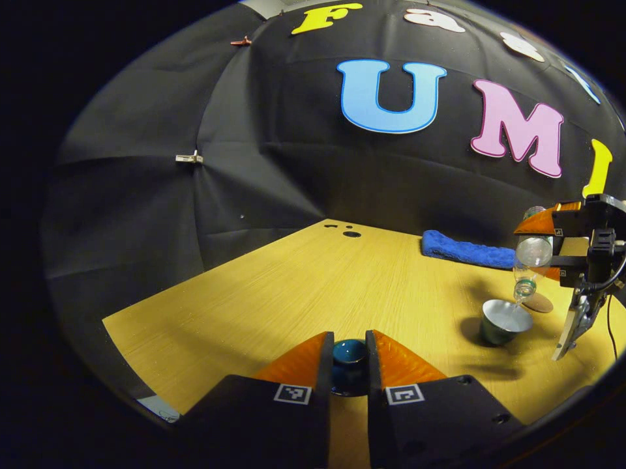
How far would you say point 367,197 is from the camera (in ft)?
2.101

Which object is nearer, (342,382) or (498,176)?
(342,382)

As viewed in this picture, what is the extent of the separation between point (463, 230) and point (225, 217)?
801mm

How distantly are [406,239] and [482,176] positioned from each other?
0.335 meters

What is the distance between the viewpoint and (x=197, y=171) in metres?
0.586

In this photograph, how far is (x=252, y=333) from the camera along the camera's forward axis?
0.640 ft

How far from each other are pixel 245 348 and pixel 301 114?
0.722 m

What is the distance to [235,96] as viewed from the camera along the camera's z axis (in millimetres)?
558

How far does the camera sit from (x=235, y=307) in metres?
0.239

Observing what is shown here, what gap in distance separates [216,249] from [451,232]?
797mm

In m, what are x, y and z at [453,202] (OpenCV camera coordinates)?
(0.416, -0.112, 0.510)

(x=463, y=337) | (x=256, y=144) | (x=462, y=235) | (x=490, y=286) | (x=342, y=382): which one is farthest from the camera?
(x=256, y=144)

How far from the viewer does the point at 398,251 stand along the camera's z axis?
0.487 metres

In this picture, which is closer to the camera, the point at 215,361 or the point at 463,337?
the point at 215,361

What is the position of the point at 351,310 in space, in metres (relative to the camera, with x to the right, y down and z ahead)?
(0.047, 0.113, 0.250)

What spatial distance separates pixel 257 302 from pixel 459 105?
734 mm

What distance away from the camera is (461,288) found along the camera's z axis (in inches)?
11.69

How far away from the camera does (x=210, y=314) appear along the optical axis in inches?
8.49

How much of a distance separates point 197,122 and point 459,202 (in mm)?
895

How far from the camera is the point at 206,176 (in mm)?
612

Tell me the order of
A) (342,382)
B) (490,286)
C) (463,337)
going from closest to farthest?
(342,382) < (463,337) < (490,286)

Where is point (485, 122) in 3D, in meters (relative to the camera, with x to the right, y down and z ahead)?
(0.477, -0.383, 0.353)

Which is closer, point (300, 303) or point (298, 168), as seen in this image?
point (300, 303)
